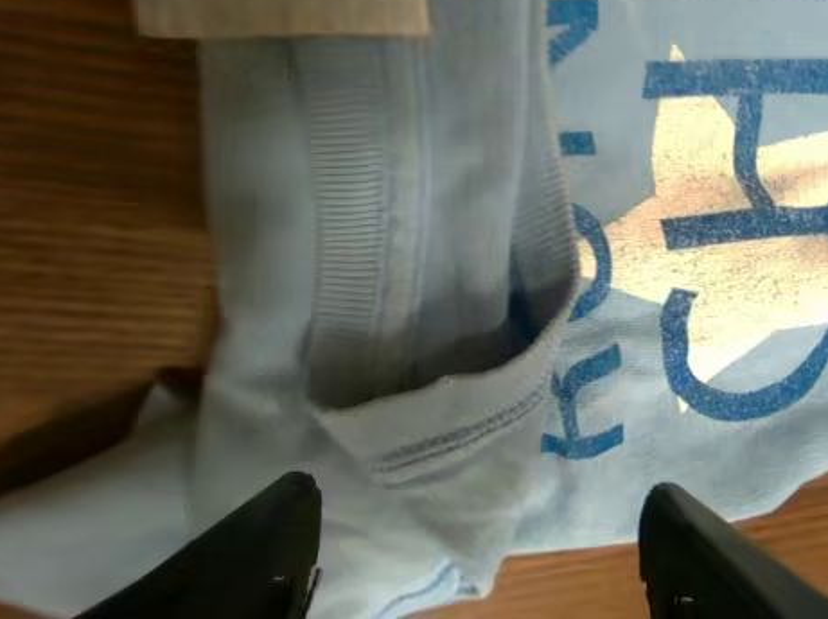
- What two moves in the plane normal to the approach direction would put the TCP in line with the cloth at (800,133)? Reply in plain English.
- 76 mm to the right and 47 mm up in the end effector's frame.
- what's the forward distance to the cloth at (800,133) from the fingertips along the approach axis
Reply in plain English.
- Roughly 71 mm.
